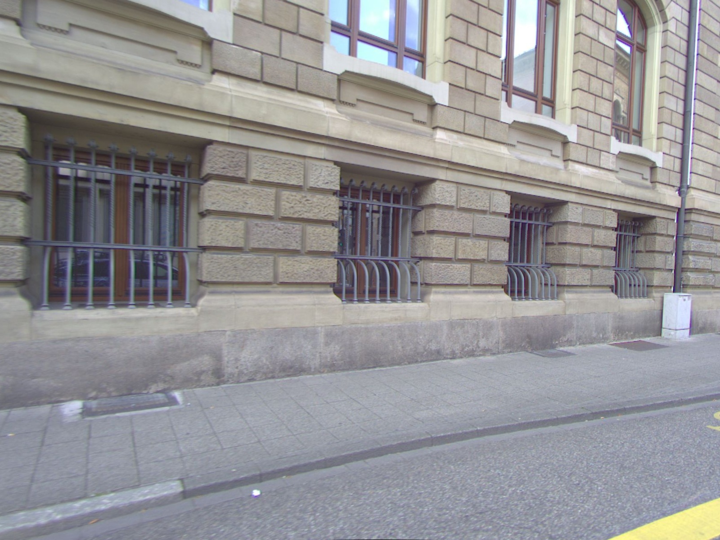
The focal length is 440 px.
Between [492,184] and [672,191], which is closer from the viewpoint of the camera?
[492,184]

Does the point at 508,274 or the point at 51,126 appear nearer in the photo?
the point at 51,126

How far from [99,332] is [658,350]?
875 centimetres

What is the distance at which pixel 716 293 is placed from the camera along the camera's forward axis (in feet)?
36.4

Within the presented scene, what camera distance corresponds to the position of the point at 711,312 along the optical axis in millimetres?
10934

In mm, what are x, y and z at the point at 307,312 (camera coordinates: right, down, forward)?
(-663, 513, 5613)

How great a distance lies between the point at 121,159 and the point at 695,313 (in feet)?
40.9

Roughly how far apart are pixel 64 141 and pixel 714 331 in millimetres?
13106

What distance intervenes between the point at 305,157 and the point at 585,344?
6.16m

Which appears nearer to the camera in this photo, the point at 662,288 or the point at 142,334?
the point at 142,334

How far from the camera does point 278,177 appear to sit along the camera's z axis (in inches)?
215

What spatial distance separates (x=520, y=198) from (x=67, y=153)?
23.5 feet

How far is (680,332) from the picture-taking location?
9.81m

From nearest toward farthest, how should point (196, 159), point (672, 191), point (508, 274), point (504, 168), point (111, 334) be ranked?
point (111, 334), point (196, 159), point (504, 168), point (508, 274), point (672, 191)

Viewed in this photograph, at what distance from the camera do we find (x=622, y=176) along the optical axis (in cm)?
949

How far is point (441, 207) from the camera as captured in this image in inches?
264

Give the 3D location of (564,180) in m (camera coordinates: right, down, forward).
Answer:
(3.82, -1.60, 8.10)

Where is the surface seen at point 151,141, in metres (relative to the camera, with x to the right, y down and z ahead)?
(-2.43, -1.45, 5.34)

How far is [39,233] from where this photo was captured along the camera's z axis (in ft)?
16.4

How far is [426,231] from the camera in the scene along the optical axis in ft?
22.3

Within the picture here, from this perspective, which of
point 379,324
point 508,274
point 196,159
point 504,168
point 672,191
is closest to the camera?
point 196,159

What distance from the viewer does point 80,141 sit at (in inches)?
197

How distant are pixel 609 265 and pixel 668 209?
2.24 metres
